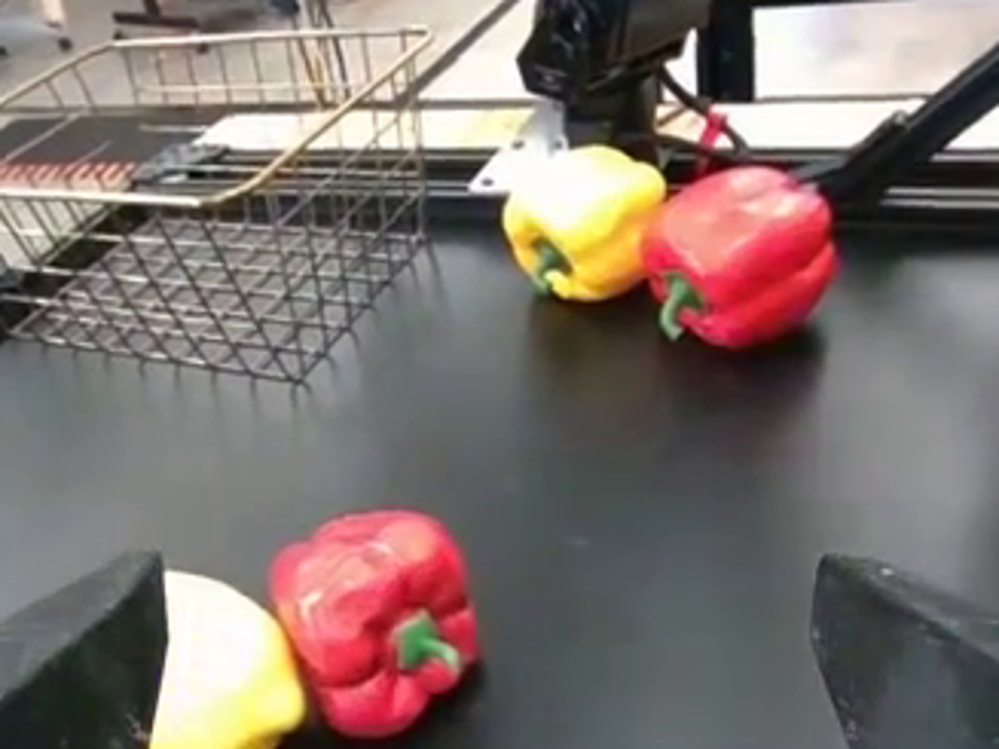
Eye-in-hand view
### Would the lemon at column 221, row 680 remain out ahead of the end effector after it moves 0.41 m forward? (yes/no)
no

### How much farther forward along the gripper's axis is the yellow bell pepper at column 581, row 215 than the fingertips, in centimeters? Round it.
41 cm

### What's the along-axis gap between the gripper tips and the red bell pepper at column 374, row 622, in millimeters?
185 mm

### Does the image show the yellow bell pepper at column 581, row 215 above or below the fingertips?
above

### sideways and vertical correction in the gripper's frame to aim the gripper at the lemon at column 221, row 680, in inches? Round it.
left by 3 in / down by 5 in

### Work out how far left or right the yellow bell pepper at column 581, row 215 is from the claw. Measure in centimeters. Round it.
right by 8 cm

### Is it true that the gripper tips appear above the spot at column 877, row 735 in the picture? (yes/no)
yes

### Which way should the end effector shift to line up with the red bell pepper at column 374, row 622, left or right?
left

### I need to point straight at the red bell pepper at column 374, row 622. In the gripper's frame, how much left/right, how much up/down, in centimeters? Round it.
left by 2 cm / down by 12 cm

